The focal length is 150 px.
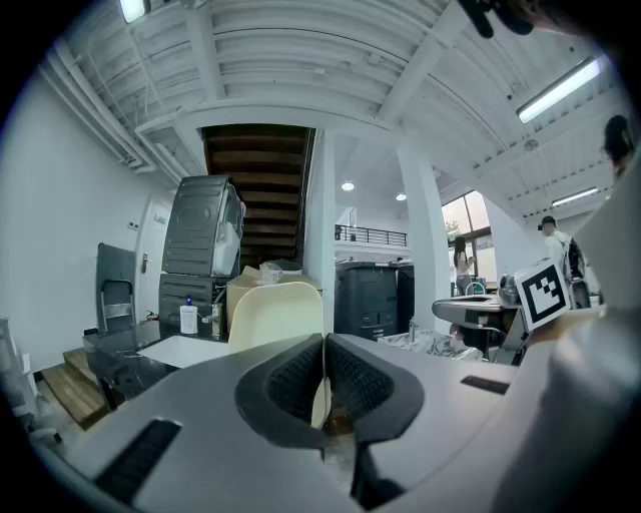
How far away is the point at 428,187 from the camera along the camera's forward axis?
1.131m

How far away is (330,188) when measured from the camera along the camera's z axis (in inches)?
45.99

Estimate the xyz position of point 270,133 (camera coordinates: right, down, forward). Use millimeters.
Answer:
(-580, -1423, 1396)

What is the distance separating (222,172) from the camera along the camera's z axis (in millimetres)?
1672

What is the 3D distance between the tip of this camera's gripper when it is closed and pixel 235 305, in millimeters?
808

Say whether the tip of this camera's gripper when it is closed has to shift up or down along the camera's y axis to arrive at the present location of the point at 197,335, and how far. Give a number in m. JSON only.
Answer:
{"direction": "down", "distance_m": 0.347}

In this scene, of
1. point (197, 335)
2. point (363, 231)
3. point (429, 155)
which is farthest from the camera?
point (363, 231)

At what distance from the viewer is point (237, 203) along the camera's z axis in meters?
1.339

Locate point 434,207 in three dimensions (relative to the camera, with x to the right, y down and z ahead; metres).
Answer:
(0.982, -0.438, 1.109)

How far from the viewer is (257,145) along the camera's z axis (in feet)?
4.847

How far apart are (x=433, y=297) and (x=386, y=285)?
15.82 inches

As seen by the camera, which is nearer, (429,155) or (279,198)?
(429,155)

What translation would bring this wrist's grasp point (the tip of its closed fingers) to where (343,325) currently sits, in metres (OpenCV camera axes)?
(0.177, 0.531, 1.131)

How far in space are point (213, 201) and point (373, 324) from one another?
1.650 meters

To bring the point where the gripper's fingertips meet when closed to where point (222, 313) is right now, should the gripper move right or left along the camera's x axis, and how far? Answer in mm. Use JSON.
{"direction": "left", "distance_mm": 550}

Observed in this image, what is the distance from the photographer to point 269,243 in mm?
2492

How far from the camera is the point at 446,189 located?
3.710m

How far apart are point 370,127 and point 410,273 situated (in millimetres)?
1525

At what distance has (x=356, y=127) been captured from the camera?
1.214m

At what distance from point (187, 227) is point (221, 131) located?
130.4cm

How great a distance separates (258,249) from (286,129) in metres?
1.939

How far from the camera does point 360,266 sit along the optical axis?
1.216 meters

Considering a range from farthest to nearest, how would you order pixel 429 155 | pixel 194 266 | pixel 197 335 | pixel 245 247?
1. pixel 245 247
2. pixel 429 155
3. pixel 194 266
4. pixel 197 335

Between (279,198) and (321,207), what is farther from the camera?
(279,198)

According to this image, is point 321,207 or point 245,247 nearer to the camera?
point 321,207

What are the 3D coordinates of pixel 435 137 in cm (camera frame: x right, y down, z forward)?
(134.3, -142.5, 125.2)

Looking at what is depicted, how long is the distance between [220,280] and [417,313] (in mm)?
1677
